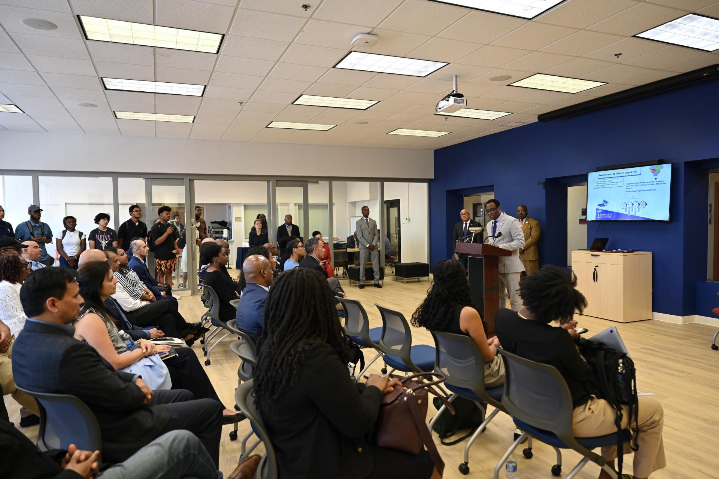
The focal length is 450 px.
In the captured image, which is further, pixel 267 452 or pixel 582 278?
pixel 582 278

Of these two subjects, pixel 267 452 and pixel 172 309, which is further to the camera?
pixel 172 309

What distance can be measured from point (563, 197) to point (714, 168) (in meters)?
2.70

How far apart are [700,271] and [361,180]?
7.20 metres

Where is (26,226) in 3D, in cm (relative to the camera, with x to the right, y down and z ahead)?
(-583, -23, 781)

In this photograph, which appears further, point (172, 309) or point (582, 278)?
point (582, 278)

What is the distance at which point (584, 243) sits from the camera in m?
8.74

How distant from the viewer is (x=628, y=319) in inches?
254

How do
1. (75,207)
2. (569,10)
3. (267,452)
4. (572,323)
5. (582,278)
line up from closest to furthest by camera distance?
(267,452), (572,323), (569,10), (582,278), (75,207)

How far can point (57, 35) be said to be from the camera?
4266 millimetres

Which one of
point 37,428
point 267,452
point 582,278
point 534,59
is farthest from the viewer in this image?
point 582,278

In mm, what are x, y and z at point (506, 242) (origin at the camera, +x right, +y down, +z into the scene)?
(1961, 43, 5980)

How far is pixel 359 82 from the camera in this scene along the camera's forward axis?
5949mm

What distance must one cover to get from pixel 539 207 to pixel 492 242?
10.0ft

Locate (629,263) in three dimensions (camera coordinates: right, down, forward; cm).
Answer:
(387, 34, 639)

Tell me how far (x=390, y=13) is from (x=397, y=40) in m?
0.61

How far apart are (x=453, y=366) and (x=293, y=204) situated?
340 inches

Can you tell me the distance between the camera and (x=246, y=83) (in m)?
5.89

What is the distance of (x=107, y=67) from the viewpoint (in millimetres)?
5188

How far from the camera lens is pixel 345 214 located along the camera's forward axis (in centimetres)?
1179

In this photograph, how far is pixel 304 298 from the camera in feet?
5.55

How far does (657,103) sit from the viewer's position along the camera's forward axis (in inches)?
254

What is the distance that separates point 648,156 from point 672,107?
0.72 metres
